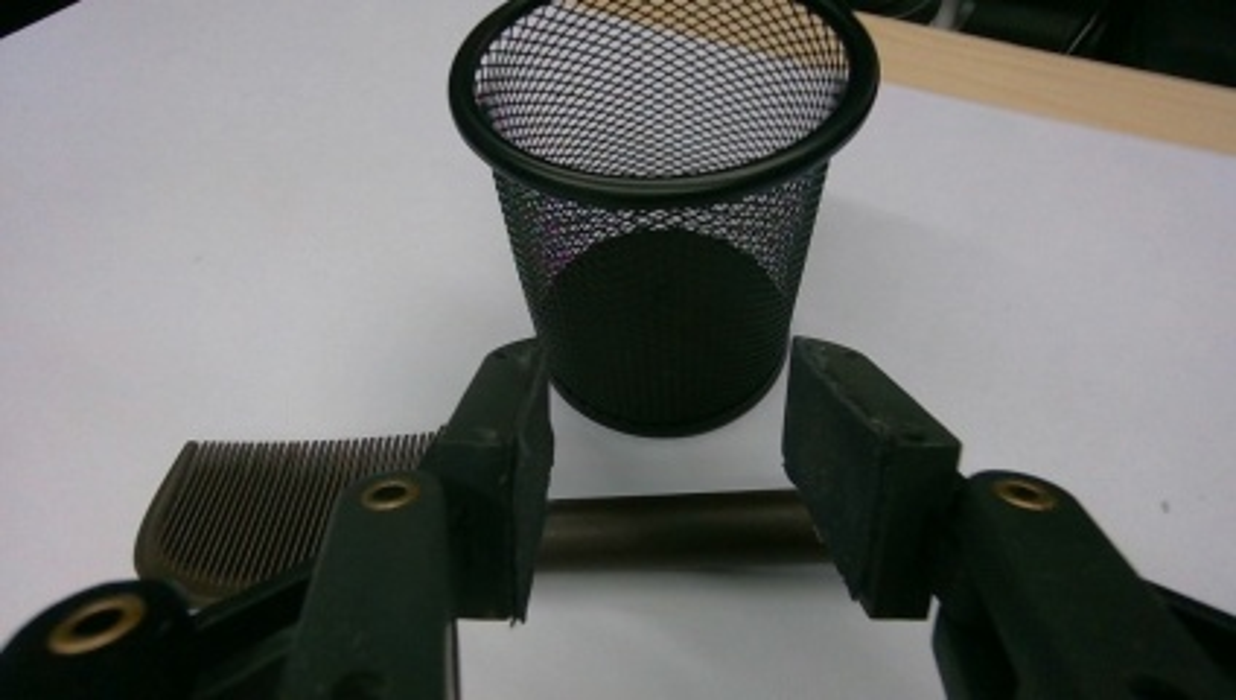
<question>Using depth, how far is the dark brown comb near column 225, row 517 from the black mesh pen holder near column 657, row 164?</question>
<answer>6.3 in</answer>
